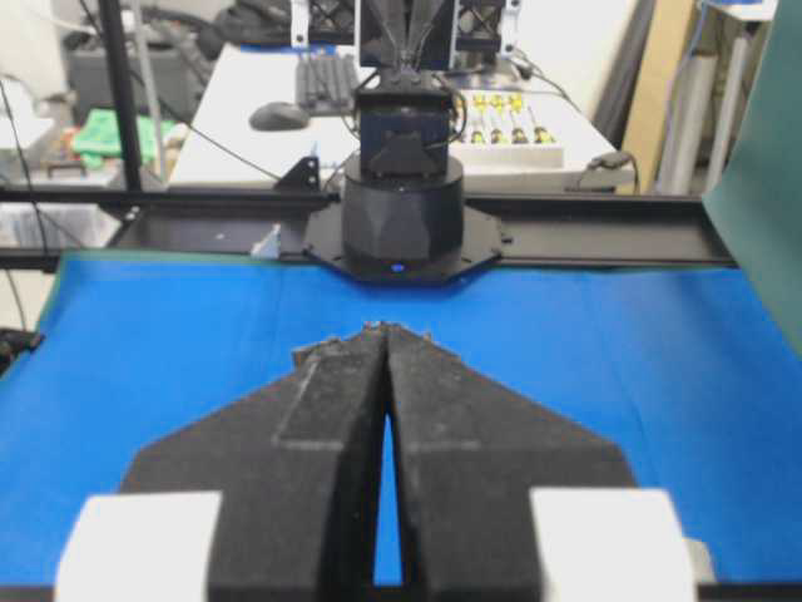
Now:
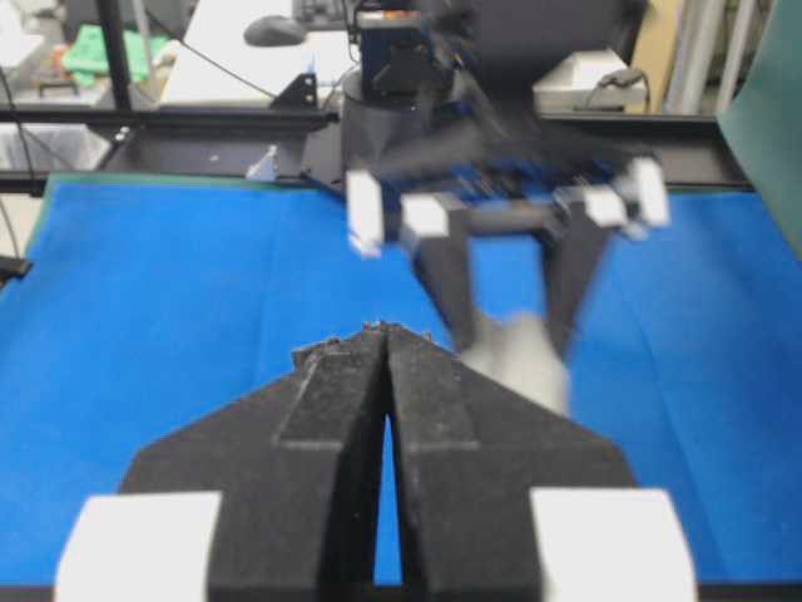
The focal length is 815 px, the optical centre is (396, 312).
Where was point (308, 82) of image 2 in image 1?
[311, 164]
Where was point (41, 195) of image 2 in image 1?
[54, 271]
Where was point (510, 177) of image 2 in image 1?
moved
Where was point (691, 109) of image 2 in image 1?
[681, 189]
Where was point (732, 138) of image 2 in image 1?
[716, 217]
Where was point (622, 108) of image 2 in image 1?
[612, 189]
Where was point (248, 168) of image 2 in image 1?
[253, 246]
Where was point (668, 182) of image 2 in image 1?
[656, 258]
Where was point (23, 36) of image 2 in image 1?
[34, 120]
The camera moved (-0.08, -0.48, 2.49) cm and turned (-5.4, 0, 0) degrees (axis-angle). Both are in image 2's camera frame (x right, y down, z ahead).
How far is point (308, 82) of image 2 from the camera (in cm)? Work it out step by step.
Same point in image 1: (311, 164)
Lens distortion: small
Corrected for the turn = (311, 164) rotated by (5.4, 0, 0) degrees = (309, 83)
Parallax in x = 309 - 308 = 1 px, too small to triangulate
Depth by eye: about 92.9 cm
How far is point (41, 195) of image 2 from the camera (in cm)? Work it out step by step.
Same point in image 1: (54, 271)
Lens distortion: small
Corrected for the turn = (54, 271) rotated by (5.4, 0, 0) degrees = (51, 193)
Parallax in x = 51 - 41 = 10 px
Pixels from centre = 51 - 396 = -345 px
Depth = (focal length * move right - pixels from centre * move ahead) / parallax = (815 * (-0.08) - (-345) * 2.49) / 10 = (-65.2 - (-859.05)) / 10 = 793.85 / 10 = 79.4 cm
